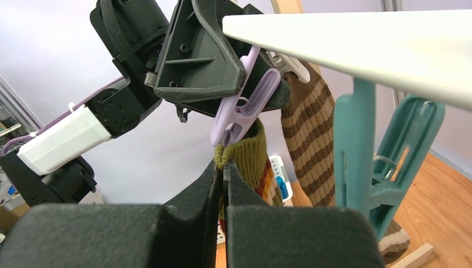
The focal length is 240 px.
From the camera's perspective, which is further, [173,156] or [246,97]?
[173,156]

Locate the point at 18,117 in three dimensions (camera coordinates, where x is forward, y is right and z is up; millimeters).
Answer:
(685, -622, 43)

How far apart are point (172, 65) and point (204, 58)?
3.2 cm

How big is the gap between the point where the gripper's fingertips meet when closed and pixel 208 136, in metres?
0.603

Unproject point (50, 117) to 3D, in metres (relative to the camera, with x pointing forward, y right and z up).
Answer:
(0.708, -0.549, 0.045)

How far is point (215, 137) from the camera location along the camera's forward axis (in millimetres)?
145

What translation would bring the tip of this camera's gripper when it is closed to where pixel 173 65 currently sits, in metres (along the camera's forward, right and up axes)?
(0.027, -0.038, 0.068)

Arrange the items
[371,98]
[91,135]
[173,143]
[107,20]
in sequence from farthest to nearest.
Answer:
[173,143] > [91,135] > [107,20] > [371,98]

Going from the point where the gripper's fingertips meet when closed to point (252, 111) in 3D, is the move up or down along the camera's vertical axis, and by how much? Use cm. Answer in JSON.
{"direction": "up", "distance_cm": 3.2}

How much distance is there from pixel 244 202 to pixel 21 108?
86.7cm

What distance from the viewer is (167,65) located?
0.580 feet

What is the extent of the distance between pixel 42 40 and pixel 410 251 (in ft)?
3.175

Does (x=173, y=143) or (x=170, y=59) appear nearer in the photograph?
(x=170, y=59)

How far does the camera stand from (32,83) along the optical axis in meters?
0.664

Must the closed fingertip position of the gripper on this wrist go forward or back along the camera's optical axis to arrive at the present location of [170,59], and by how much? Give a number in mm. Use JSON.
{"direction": "forward", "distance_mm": 29}

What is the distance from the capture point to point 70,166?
1.380ft

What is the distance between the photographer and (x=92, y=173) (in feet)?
1.508

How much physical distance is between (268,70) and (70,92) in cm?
72.1

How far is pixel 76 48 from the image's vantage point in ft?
2.047

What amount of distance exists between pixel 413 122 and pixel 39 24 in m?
0.804

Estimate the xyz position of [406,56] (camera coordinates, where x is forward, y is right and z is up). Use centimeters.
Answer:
(5.0, 3.6, 1.6)

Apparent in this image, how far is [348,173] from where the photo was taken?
0.248 feet

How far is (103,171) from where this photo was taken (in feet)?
2.634

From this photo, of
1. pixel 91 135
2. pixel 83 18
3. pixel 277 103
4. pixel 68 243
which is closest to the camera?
pixel 68 243

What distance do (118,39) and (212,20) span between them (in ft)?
0.437

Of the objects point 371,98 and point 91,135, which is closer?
point 371,98

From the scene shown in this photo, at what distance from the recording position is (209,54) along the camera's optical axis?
157 mm
